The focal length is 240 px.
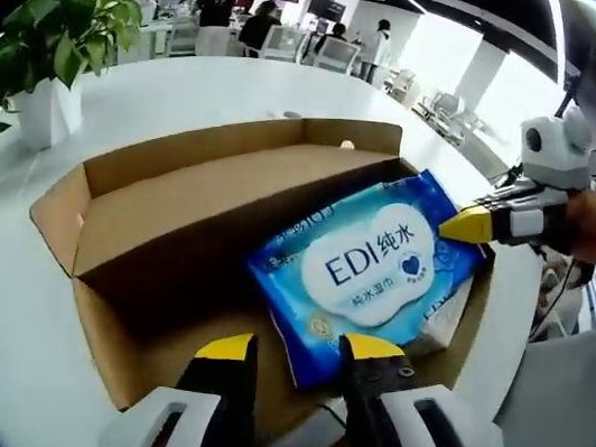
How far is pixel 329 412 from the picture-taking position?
11.8cm

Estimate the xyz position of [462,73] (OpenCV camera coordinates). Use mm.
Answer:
(3333, -3131, 3239)

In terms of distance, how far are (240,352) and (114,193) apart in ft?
0.643

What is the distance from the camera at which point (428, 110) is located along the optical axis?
3544 millimetres

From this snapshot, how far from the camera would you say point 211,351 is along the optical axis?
0.282ft

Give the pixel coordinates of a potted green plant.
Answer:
(40, 44)

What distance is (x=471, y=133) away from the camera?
5.668 feet

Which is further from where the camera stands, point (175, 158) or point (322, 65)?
point (322, 65)

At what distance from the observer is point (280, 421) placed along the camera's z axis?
0.111 m

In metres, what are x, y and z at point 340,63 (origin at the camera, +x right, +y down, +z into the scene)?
(0.538, -2.101, 2.556)

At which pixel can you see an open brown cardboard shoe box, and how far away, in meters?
(214, 206), 0.131 meters

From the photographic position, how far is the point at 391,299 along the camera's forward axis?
0.140m

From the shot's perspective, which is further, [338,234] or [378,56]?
[378,56]

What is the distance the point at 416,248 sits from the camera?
0.521 feet

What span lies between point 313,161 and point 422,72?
5.617 m

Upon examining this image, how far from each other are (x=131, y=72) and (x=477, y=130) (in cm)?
307.4

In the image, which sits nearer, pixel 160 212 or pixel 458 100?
pixel 160 212

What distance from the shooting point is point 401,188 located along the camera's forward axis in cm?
17.6

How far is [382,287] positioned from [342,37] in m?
3.297
